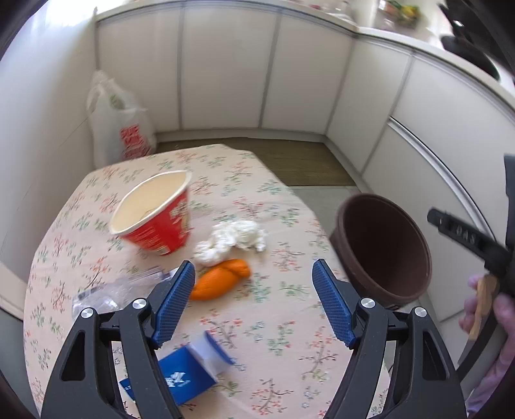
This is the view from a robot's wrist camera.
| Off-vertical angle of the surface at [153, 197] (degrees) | 62 |
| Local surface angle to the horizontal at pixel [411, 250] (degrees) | 85 |
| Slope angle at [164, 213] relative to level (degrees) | 81 |
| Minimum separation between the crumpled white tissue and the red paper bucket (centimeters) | 2.8 |
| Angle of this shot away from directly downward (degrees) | 43 |
